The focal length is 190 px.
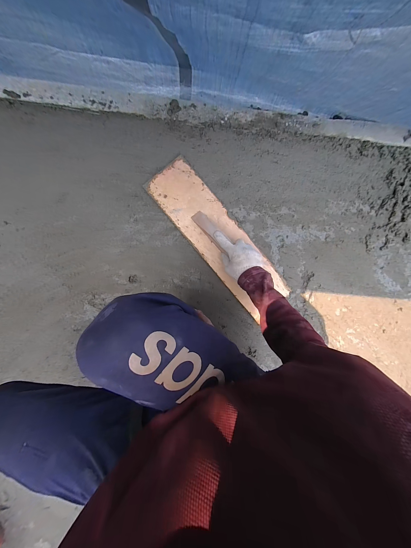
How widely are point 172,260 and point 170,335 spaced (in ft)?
1.273

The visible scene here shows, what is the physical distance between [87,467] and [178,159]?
0.741 m

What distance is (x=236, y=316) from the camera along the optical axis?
0.616 meters

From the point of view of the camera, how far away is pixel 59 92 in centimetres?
56.6

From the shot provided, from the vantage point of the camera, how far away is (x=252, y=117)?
584 mm

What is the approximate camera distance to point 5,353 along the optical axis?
61.0 cm

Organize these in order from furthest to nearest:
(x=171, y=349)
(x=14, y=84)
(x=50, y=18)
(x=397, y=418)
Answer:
(x=14, y=84) > (x=50, y=18) > (x=171, y=349) > (x=397, y=418)

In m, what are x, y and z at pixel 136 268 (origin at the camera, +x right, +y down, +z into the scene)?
(-0.220, -0.017, 0.607)

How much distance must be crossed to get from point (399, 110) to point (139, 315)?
65.0 centimetres

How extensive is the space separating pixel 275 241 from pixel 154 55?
619mm

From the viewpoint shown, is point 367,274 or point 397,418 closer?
point 397,418

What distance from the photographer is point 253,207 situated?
0.602m

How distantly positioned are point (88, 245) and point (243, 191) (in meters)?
0.516

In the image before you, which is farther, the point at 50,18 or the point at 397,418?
the point at 50,18

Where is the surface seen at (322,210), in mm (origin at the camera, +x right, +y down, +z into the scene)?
(373, -201, 603)

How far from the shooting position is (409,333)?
2.059 ft

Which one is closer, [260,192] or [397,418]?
[397,418]

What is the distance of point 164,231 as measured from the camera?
0.600 meters

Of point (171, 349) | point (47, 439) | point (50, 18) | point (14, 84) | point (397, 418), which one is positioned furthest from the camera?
point (14, 84)

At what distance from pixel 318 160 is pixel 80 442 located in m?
0.912

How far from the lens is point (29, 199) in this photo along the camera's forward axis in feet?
1.922

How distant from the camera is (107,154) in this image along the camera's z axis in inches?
23.33

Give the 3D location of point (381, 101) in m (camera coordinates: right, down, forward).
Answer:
(0.342, -0.336, 0.369)
